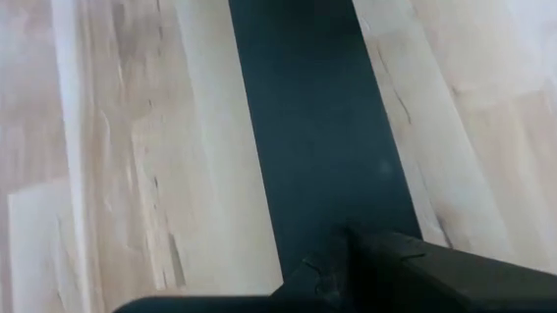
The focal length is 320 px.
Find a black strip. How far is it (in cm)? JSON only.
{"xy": [335, 182], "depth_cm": 12.3}
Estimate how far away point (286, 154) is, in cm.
12.7
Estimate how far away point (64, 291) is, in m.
0.139
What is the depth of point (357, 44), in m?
0.129
